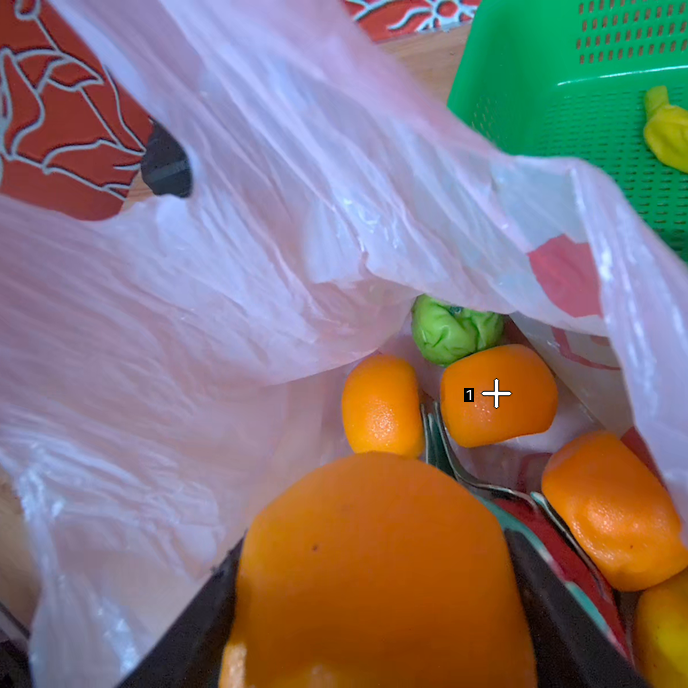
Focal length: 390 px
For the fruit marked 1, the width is 7.7 centimeters.
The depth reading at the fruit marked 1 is 24.8 centimeters.
